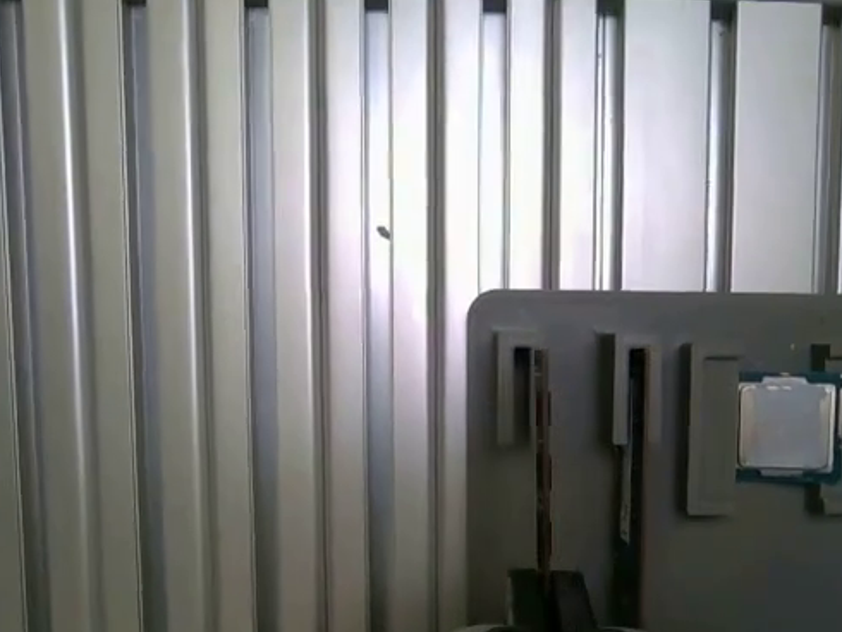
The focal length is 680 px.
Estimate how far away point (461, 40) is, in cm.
22.8
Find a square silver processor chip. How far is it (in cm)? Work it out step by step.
Position in the image: (786, 411)
Endpoints: (788, 475), (790, 375)
Size in pixels = sqrt((790 - 788)^2 + (475 - 375)^2) = 100 px
Physical size: about 3.4 cm
Distance from the camera = focal length * physical size / size in pixels = 680 * 3.4 / 100 = 23.1 cm
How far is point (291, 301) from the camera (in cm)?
23.3
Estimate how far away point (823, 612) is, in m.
0.24
